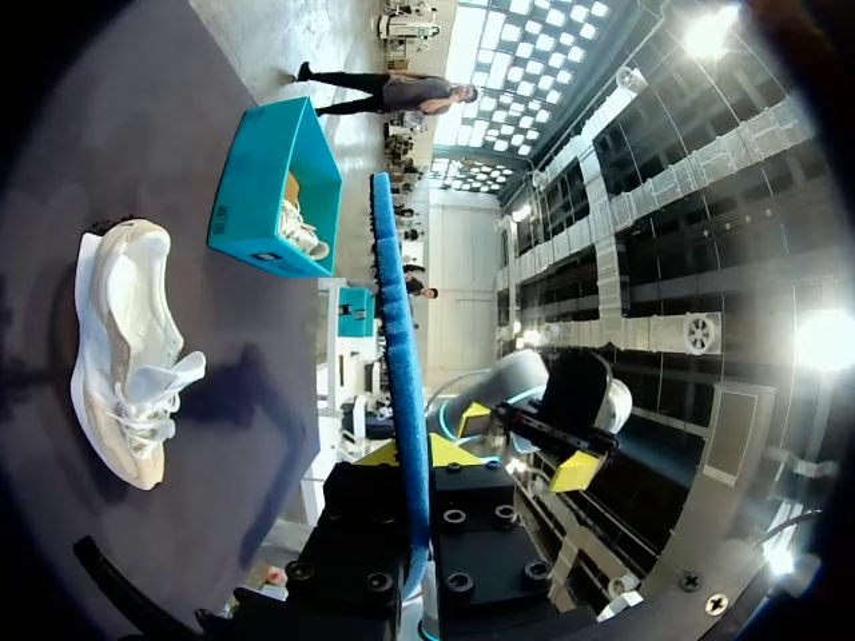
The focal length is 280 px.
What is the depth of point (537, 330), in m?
7.814
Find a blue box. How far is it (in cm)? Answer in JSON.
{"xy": [354, 299], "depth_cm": 157.1}
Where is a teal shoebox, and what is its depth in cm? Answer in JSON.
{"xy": [281, 139], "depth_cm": 35.4}
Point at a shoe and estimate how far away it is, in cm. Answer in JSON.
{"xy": [301, 234], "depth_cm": 54.6}
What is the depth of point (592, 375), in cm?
24.0
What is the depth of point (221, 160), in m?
0.331
